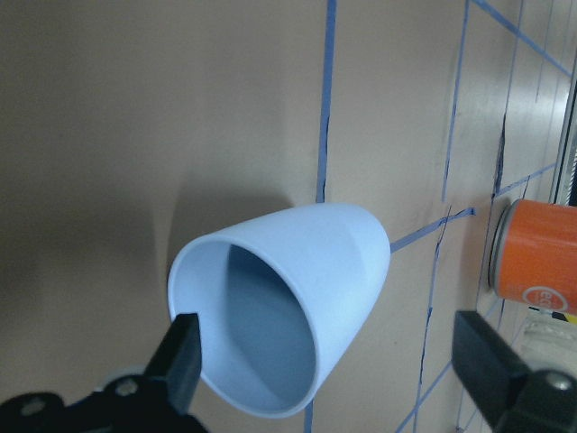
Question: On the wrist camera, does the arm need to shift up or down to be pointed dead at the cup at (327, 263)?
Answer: Up

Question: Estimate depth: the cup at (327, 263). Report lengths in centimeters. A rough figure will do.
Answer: About 17 cm

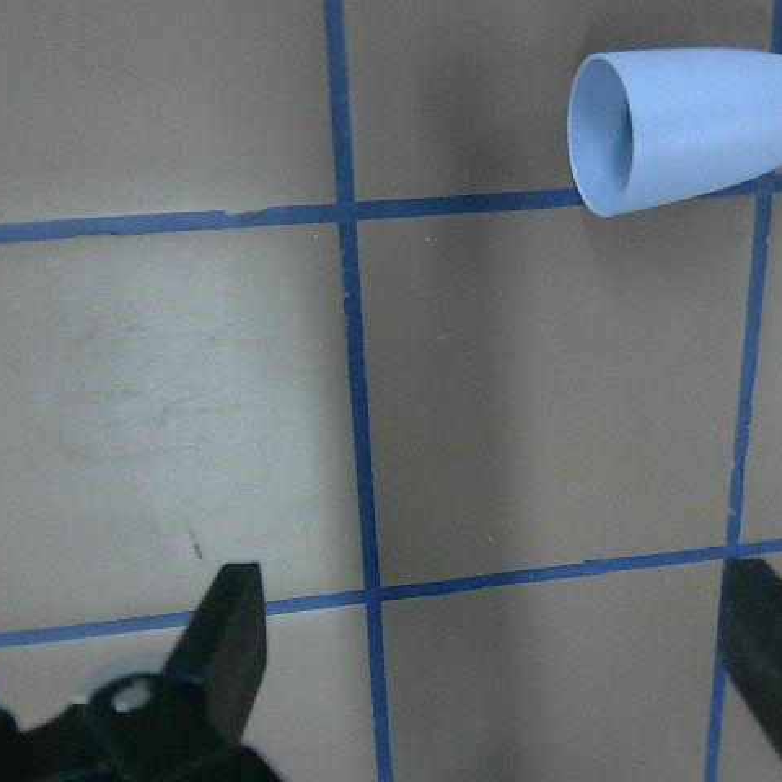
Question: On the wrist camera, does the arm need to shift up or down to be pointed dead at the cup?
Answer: Up

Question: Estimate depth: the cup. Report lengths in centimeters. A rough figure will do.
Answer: About 35 cm

